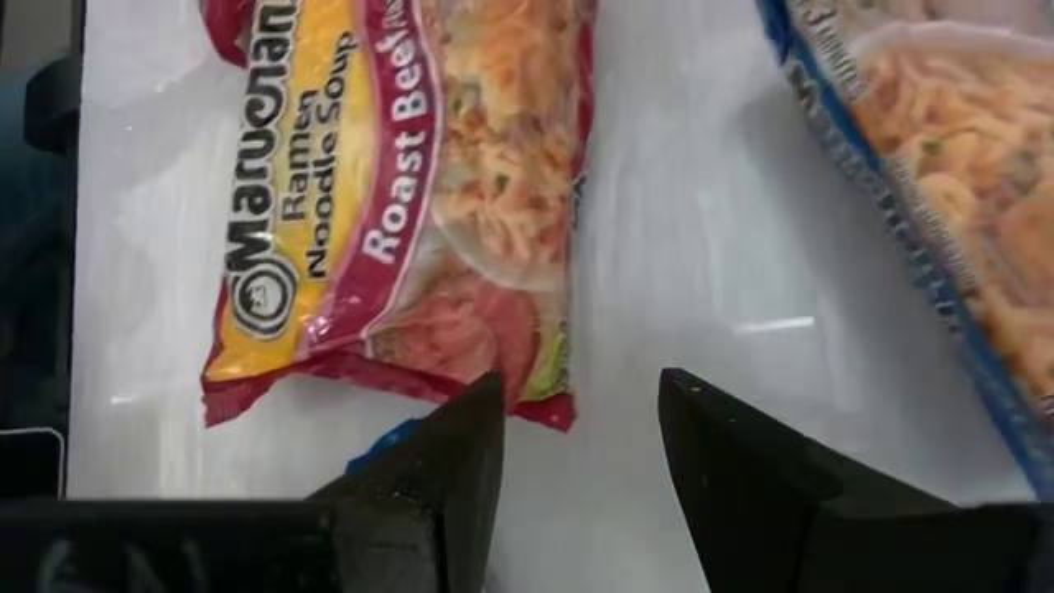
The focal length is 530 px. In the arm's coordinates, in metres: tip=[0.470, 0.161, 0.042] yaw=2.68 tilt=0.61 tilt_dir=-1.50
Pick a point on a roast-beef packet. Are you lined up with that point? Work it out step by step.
Roast-beef packet: pixel (412, 182)
Going straight down, the gripper lands at: (612, 388)
Offset right in the picture ≈ -0.039 m
Offset up in the picture ≈ 0.049 m
Picture right, in the arm's axes = (cos(yaw), sin(yaw)) = (cos(2.68), sin(2.68)) = (-0.895, 0.445)
Picture up, in the arm's axes = (-sin(yaw), cos(yaw)) = (-0.445, -0.895)
Move = offset right × picture right + offset up × picture up = -0.039 × (-0.895, 0.445) + 0.049 × (-0.445, -0.895) = (0.013, -0.061) m
New position = tip + move = (0.470, 0.161) + (0.013, -0.061) = (0.483, 0.100) m
Length of the move = √(0.013² + (-0.061)²) = 0.062 m
Lined up (within 0.02 m)? 0.062 ≥ 0.02, so no
